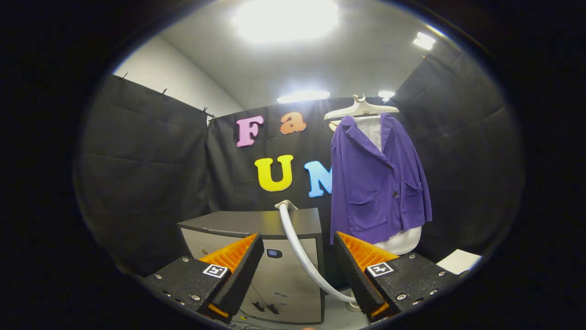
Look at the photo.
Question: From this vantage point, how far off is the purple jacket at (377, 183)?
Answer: Around 50.6 centimeters

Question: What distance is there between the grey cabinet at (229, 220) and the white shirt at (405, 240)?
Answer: Around 68.6 centimeters

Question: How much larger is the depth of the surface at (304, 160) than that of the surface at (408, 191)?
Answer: Around 70.8 centimeters

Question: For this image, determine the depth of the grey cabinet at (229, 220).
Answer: Around 48.2 centimeters

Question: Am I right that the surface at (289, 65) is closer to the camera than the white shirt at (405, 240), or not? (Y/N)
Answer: N

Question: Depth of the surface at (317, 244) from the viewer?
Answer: Around 31.9 centimeters

